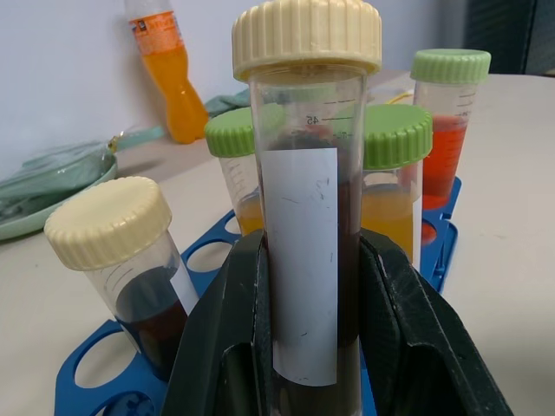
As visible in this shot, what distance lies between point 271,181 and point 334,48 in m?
0.029

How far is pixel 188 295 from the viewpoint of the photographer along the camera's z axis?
132mm

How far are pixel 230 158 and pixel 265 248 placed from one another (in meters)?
0.077

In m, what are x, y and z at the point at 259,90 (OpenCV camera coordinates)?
(-0.004, -0.026, 0.074)

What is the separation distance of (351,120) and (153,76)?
50.0cm

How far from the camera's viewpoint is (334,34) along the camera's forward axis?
2.49 inches

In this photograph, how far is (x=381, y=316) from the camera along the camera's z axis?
0.067 metres

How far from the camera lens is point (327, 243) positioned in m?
0.074

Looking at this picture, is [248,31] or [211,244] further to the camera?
[211,244]

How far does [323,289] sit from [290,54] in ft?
0.162

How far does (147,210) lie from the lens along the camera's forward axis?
0.348 ft

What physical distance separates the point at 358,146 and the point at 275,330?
4.8cm

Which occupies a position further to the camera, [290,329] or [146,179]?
[146,179]

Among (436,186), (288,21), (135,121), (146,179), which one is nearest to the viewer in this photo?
(288,21)

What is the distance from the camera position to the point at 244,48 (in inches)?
2.74

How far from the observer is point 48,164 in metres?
0.427

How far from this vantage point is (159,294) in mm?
120

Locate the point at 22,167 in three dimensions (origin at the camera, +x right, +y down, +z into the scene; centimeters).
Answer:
(-35.4, -5.7, 46.7)

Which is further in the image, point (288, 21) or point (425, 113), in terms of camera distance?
point (425, 113)

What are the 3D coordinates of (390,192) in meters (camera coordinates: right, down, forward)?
(0.039, -0.006, 0.121)

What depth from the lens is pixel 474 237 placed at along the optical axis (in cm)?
23.7

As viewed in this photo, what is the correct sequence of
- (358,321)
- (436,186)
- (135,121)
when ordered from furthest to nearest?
1. (135,121)
2. (436,186)
3. (358,321)
